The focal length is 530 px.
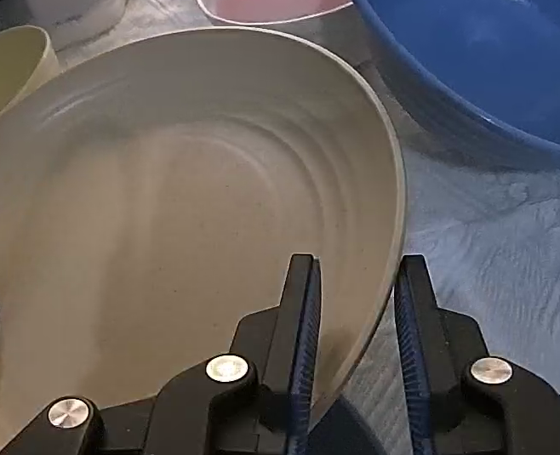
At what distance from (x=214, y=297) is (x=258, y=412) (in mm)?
82

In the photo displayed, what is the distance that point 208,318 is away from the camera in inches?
6.22

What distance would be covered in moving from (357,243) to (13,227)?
0.463 ft

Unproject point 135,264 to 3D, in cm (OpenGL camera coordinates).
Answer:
(-5.0, -1.4, -17.8)

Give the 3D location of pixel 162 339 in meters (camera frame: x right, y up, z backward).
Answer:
(-0.037, -0.036, -0.159)

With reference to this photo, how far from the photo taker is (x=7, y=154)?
20.5cm

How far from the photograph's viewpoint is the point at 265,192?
0.570 ft

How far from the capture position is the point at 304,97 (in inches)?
6.80

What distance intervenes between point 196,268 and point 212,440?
101mm

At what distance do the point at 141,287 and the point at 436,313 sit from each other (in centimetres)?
10.7

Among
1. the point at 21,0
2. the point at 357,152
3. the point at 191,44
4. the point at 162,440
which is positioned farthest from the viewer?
the point at 21,0

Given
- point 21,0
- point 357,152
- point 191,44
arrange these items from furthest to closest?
point 21,0 > point 191,44 > point 357,152

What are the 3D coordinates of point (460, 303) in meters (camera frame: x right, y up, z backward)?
(0.066, -0.030, -0.186)

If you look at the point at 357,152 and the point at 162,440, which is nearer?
the point at 162,440

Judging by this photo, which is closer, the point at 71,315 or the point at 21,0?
the point at 71,315

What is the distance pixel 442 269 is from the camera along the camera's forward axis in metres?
0.20

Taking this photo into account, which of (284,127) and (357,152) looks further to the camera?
(284,127)

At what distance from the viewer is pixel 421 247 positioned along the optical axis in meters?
0.20

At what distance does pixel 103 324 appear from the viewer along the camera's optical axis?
0.17 m

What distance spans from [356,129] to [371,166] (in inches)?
0.58

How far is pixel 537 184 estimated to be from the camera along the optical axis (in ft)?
0.67

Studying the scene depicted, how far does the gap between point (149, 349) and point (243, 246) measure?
45 mm

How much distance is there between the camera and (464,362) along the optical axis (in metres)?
0.08
